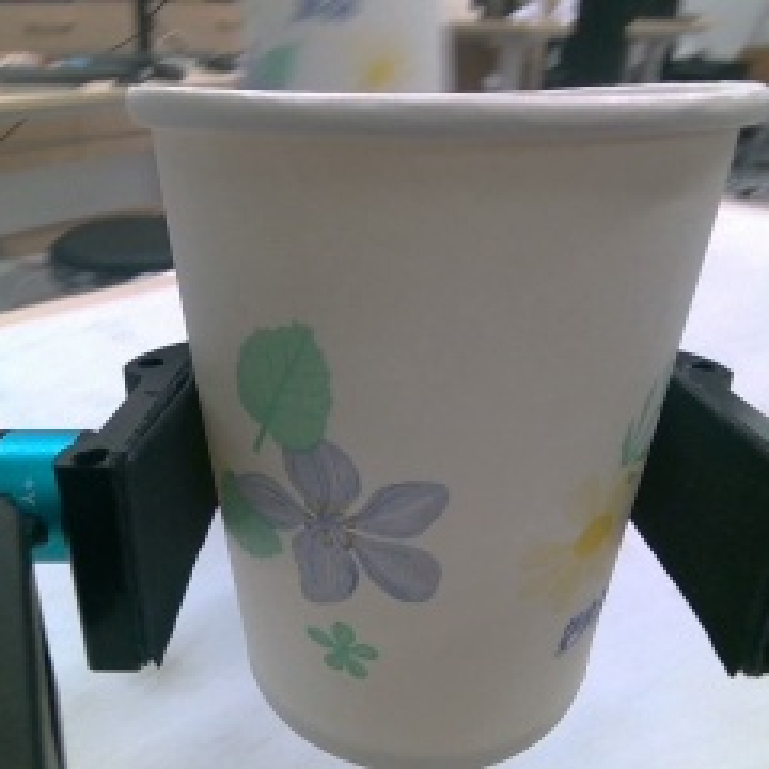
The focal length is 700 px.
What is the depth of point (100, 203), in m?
1.87
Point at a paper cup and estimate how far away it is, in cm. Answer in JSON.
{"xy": [325, 43], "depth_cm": 17.3}
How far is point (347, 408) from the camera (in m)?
0.07
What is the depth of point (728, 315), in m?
0.41
